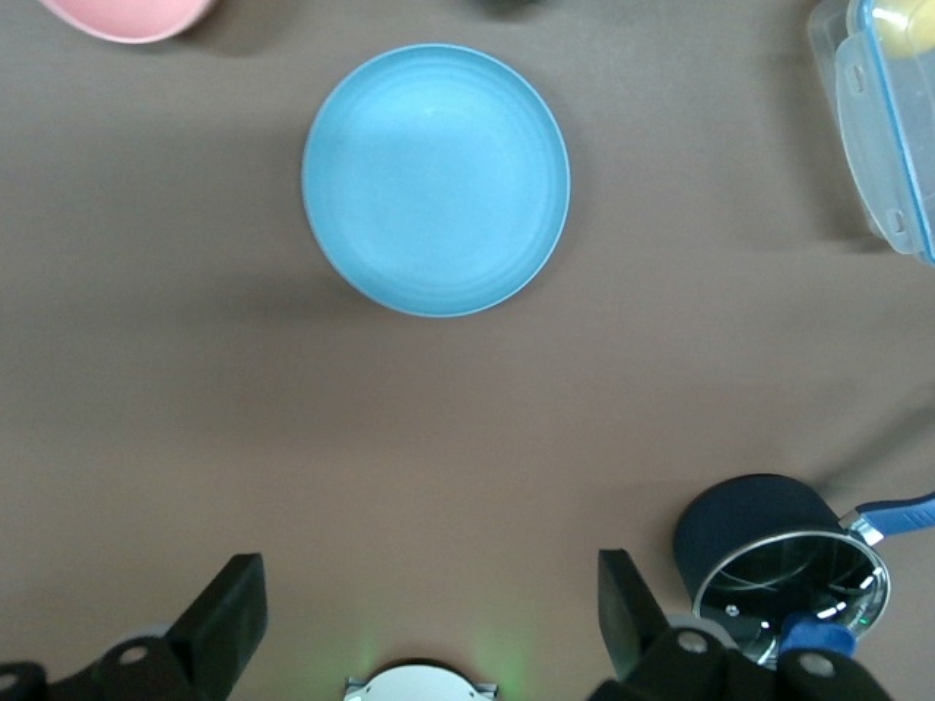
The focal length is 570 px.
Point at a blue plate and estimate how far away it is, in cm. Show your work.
Position in the image: (436, 178)
Opposite edges: (436, 46), (436, 316)
Apparent span = 316 - 46 = 270 px
True span: about 19.7 cm
Depth = focal length * true span / apparent span = 570 * 19.7 / 270 = 41.6 cm
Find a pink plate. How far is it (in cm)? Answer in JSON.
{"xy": [132, 25], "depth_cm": 37.3}
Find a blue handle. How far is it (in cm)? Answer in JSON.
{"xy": [910, 514], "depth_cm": 46.1}
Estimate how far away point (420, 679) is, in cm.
64.8
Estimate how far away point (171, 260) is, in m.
0.469
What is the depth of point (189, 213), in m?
0.453
